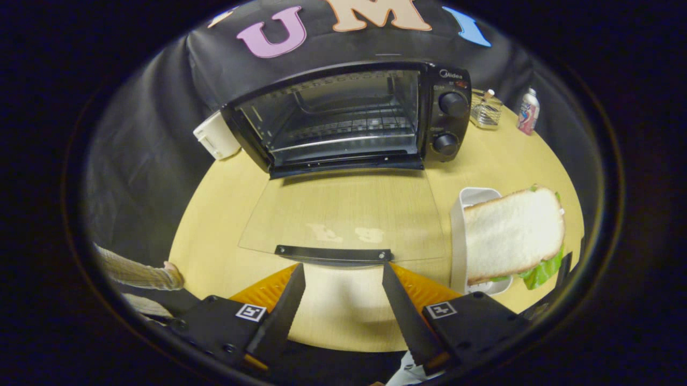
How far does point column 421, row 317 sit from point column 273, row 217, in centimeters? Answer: 27.8
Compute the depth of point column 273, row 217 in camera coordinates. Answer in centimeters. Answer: 28.4
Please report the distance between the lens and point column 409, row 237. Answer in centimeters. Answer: 22.2
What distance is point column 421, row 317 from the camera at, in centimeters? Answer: 6.3
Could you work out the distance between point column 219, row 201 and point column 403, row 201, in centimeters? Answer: 40.5
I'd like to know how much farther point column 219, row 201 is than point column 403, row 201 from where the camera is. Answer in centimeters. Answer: 9.1
